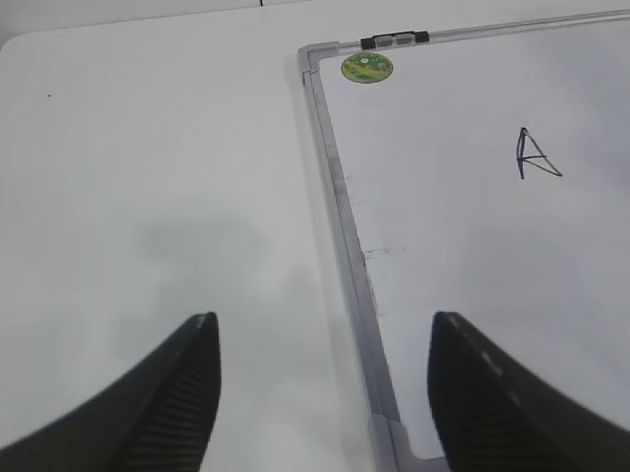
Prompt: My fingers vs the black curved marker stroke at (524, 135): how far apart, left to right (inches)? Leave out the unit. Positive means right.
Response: 7.4

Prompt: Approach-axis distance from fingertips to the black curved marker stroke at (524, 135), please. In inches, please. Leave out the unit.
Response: 13.7

